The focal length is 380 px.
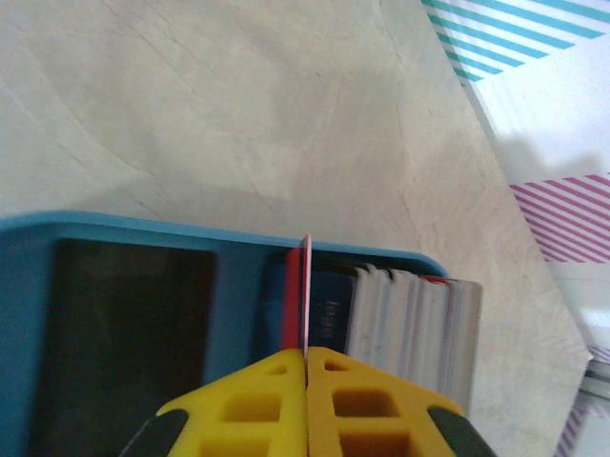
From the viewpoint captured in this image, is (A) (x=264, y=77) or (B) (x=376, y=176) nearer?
(A) (x=264, y=77)

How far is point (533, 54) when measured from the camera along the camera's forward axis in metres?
0.22

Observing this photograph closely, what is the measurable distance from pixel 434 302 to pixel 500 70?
0.593 feet

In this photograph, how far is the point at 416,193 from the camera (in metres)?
0.22

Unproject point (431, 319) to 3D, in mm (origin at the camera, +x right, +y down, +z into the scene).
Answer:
(46, 32, 131)

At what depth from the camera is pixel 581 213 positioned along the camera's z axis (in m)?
0.27

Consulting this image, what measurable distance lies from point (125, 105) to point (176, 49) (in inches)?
1.19

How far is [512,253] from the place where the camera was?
0.917 ft

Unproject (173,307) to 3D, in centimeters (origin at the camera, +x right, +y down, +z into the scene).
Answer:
(-4.6, 2.8, 13.5)

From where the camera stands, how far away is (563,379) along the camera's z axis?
331 millimetres

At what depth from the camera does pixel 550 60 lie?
214 millimetres

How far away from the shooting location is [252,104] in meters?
0.16

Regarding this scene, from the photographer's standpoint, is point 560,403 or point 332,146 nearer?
point 332,146

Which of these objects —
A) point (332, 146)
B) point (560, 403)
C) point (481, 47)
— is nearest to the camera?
point (332, 146)

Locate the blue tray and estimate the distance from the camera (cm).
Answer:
[114, 233], 12.4 cm

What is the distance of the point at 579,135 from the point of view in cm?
23.4

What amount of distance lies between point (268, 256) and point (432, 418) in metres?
0.10

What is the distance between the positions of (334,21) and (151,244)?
138mm
